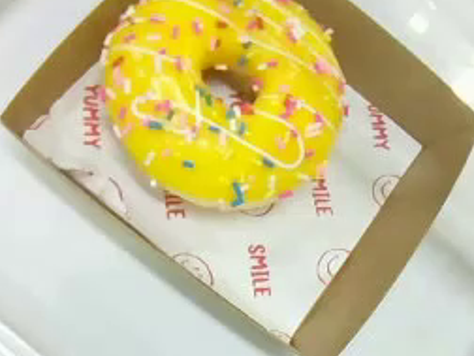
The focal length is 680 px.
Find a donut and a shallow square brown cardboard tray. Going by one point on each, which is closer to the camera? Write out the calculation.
Donut: pixel (222, 153), depth ~ 23.0 cm
Shallow square brown cardboard tray: pixel (382, 68), depth ~ 27.1 cm
Comparison: 23.0 < 27.1
Closer to the camera: donut
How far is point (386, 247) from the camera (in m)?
0.261
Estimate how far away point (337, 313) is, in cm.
25.2
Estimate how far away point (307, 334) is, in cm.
25.2
